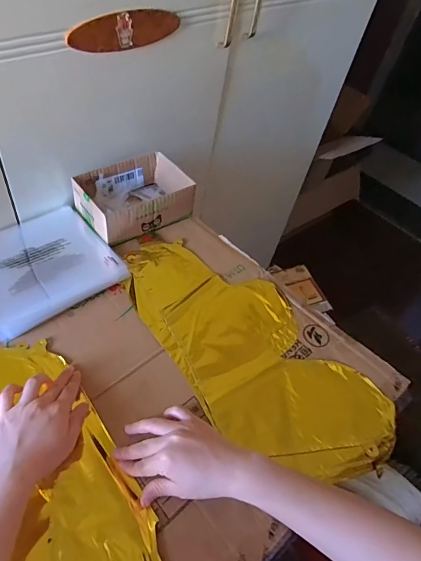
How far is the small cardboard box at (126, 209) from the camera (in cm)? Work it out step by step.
Opposite edges: (80, 216), (192, 179)
Physical size: about 20.9 cm
Apparent size = sqrt((192 - 80)^2 + (216 - 179)^2) = 118 px
Focal length: about 380 px
Depth = focal length * physical size / apparent size = 380 * 20.9 / 118 = 67.3 cm
